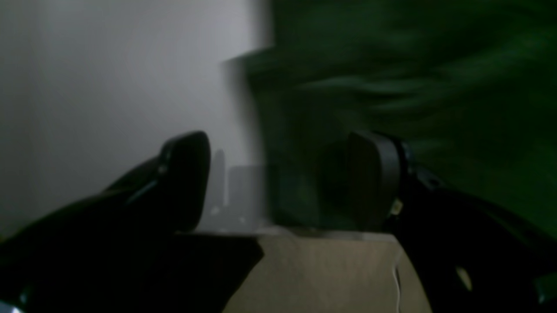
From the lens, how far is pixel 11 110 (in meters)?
0.24

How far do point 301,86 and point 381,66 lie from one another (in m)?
0.04

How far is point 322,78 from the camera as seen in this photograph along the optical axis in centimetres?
13.0

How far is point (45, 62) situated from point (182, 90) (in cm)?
15.4

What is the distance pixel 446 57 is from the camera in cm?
11.9

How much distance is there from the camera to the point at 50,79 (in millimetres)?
219

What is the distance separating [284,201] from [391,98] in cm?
9.3

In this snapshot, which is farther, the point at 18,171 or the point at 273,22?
the point at 18,171

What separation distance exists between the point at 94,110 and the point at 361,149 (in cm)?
23.8

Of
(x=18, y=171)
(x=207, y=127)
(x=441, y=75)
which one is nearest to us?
(x=441, y=75)

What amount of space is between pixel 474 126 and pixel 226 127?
15.2 centimetres

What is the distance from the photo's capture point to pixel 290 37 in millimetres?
135

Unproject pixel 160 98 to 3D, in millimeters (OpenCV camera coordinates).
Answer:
(-97, -48, 187)

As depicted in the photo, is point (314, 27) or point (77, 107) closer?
point (314, 27)

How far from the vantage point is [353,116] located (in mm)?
131

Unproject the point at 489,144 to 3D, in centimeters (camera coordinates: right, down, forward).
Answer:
(11.0, -0.7, 12.4)

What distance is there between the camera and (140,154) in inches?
8.18

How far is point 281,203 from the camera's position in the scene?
0.550 feet

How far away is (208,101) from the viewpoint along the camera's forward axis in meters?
0.17

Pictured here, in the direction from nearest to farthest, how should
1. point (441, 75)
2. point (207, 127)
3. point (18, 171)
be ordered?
point (441, 75)
point (207, 127)
point (18, 171)

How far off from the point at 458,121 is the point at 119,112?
0.814 feet

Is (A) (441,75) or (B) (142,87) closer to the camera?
(A) (441,75)

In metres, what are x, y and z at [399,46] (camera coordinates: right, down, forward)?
(0.060, -0.057, 0.120)
